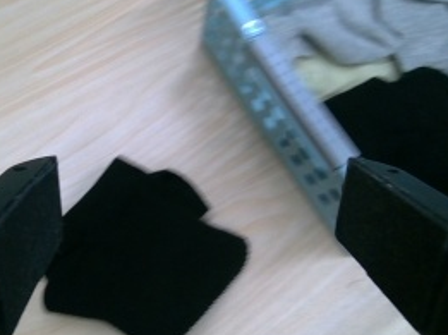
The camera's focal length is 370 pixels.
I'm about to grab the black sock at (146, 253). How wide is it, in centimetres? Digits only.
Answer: 10.5
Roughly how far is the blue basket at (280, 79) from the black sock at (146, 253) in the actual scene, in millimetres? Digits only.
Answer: 130
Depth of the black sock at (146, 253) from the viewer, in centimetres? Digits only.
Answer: 23.7
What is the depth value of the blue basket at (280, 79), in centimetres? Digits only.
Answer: 18.8
